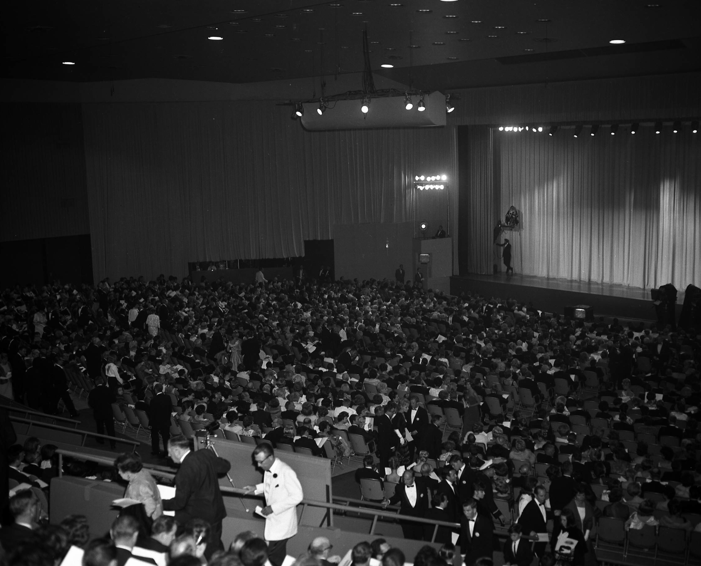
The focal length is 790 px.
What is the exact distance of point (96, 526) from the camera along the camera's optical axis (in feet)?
21.4

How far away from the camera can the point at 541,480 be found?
9.22 m

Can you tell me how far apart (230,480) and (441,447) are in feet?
13.6

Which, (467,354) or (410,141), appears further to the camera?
(410,141)

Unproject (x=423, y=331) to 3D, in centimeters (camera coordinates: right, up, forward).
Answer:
(164, -109, 1771)

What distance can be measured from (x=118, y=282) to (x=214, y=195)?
5.59 m

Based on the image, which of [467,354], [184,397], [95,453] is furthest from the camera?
[467,354]

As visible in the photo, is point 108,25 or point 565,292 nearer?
point 108,25

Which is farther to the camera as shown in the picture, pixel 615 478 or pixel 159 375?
pixel 159 375

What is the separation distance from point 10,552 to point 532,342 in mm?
13684

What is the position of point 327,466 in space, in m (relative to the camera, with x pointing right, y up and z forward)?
(-0.20, -1.59, 6.80)

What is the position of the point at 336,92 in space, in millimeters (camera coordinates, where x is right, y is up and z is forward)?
(-465, 6563, 27241)

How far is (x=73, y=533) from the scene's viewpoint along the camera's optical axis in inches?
199

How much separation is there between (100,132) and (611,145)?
665 inches

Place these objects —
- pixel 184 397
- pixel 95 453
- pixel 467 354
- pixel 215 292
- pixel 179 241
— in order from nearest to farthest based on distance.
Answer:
pixel 95 453 < pixel 184 397 < pixel 467 354 < pixel 215 292 < pixel 179 241

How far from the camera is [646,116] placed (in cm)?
2166

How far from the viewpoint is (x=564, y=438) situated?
35.5 feet

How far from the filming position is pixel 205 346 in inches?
673

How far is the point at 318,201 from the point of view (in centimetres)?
2932

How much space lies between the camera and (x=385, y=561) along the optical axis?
16.7 feet

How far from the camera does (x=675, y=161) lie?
24.4m

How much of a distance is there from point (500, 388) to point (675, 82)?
1143cm

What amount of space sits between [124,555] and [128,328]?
1398cm
